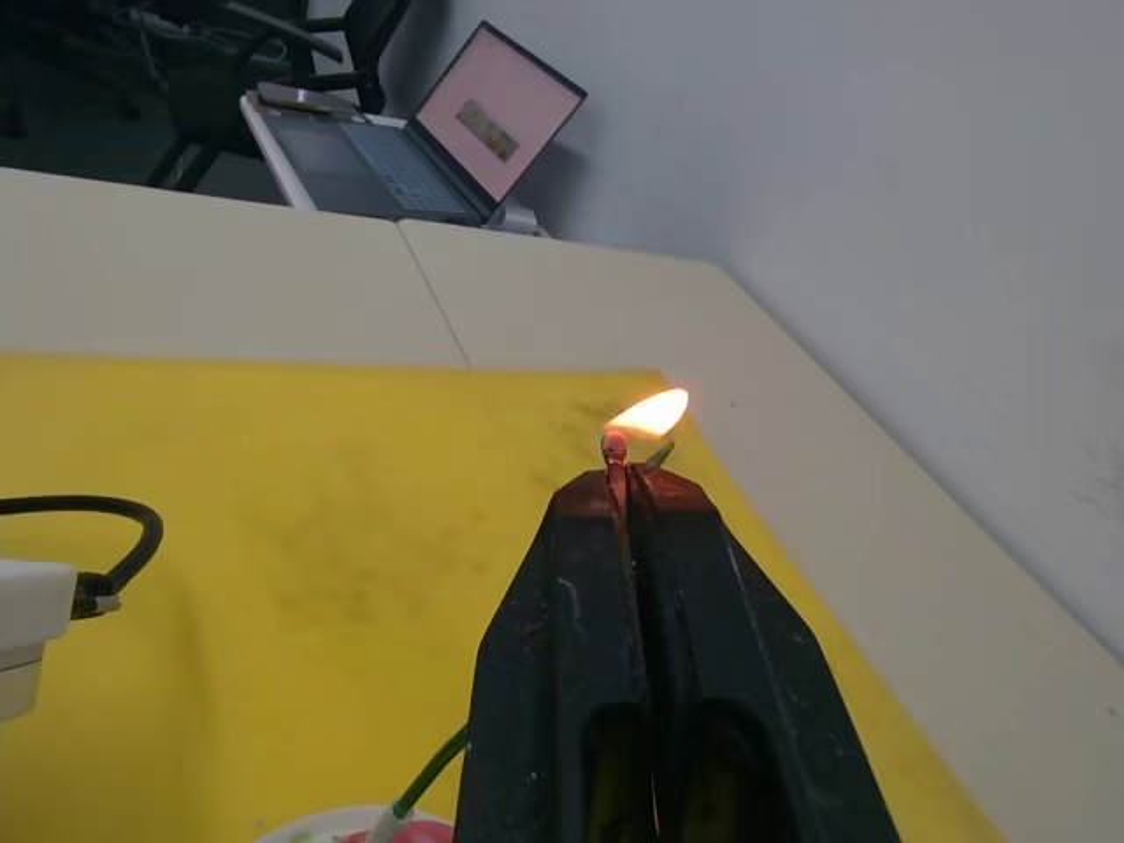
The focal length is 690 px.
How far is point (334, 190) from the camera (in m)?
0.86
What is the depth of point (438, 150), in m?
1.04
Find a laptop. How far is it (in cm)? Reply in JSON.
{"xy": [446, 167], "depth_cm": 102.4}
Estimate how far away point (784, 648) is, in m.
0.06
